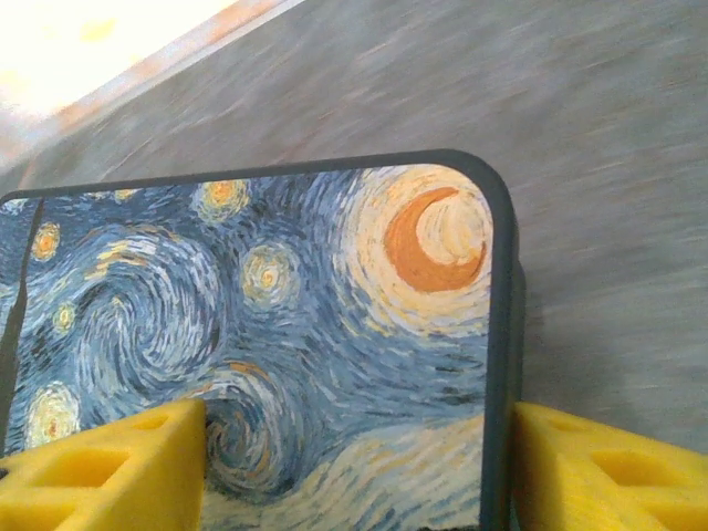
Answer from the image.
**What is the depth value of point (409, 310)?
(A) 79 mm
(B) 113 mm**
(A) 79 mm

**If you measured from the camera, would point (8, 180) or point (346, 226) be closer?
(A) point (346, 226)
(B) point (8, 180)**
(A) point (346, 226)

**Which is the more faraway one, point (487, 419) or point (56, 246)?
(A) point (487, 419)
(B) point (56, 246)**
(B) point (56, 246)

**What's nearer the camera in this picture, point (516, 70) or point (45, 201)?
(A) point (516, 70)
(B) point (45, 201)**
(B) point (45, 201)

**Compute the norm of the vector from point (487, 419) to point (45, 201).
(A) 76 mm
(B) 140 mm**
(B) 140 mm

